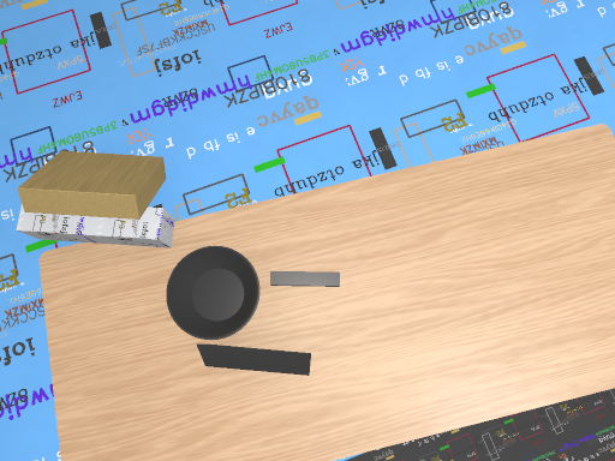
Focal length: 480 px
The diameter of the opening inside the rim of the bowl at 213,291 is 3.4 inches.
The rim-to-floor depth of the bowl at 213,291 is 1.0 inches.
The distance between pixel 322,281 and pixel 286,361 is 3.4 inches.
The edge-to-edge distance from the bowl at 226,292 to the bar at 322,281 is 0.7 inches.
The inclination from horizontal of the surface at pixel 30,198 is 47 deg.
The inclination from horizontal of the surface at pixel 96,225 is 0 deg.
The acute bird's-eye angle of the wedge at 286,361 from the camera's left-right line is 5 deg.
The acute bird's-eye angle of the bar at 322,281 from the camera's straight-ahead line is 88 deg.
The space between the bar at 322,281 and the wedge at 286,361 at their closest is 2.5 inches.
